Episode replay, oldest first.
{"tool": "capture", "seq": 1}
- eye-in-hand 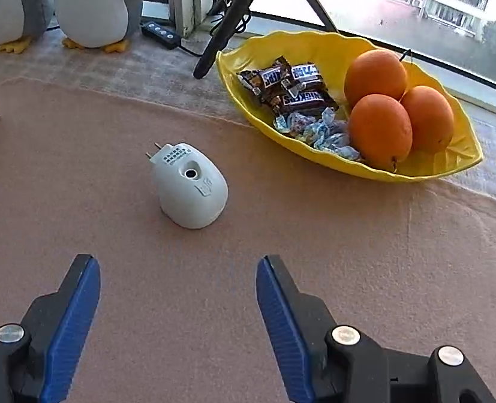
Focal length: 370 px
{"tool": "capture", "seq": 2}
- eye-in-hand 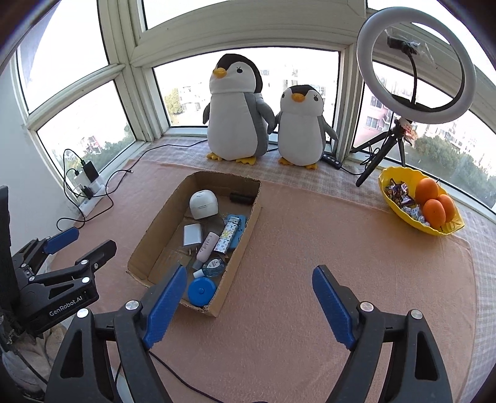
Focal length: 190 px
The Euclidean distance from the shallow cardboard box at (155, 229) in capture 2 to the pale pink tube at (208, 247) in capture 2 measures 111 millimeters.
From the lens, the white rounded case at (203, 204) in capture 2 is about 344 millimeters away.
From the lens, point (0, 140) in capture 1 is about 348 millimeters away.
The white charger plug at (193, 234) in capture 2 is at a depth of 347 millimeters.
